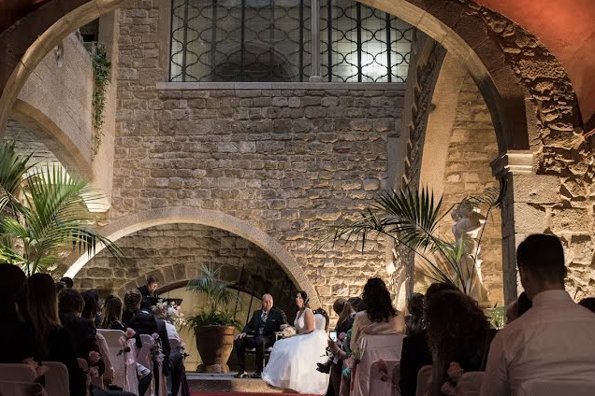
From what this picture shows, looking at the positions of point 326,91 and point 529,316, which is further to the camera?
point 326,91

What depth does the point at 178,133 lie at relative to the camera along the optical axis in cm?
1264

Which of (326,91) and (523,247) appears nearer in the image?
(523,247)

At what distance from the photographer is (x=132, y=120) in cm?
1268

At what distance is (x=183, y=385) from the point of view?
789cm

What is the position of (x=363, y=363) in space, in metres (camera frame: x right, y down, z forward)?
(0.42, 1.07, 5.49)

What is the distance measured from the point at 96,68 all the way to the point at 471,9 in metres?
7.15

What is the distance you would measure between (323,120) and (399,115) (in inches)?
45.1

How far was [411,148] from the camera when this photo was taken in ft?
34.0

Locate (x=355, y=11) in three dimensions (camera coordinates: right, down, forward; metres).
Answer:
(0.94, -3.01, 13.58)

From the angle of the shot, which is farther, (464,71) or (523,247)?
(464,71)

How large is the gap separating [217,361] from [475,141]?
527cm

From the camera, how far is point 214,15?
45.7 feet

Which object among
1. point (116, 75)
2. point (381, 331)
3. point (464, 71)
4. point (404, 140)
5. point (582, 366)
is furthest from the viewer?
point (116, 75)

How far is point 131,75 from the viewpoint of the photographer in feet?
42.1

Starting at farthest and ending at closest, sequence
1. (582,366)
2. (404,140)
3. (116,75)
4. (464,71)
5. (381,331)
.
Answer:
(116,75) → (404,140) → (464,71) → (381,331) → (582,366)

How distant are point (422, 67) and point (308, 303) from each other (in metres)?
4.01

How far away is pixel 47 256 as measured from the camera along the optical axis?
610 centimetres

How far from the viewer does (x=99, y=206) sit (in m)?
12.3

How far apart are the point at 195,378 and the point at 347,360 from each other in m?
4.13

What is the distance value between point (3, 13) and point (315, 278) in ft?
24.1

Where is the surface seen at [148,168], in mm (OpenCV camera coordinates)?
(-2236, -441, 12557)

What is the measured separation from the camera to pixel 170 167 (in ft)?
41.2
